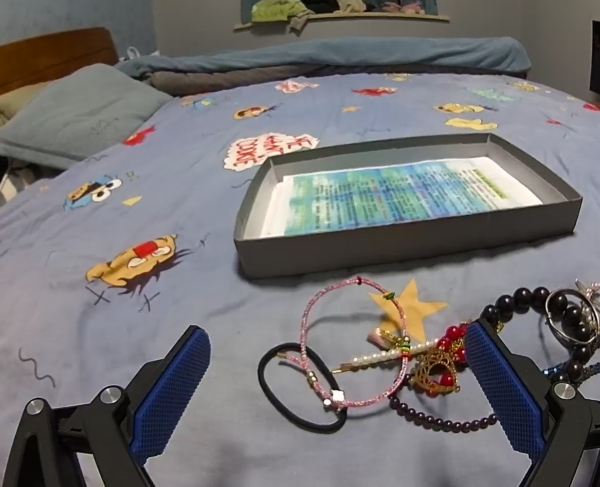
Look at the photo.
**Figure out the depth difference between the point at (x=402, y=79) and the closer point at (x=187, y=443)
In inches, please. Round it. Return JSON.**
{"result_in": 31}

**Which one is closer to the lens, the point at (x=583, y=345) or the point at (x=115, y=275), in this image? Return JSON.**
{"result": "point at (x=583, y=345)"}

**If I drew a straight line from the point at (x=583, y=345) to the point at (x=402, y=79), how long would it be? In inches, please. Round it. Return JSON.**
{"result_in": 41}

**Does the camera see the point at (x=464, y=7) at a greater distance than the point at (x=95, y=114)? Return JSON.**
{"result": true}

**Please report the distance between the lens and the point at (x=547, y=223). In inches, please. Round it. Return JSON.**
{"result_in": 8}

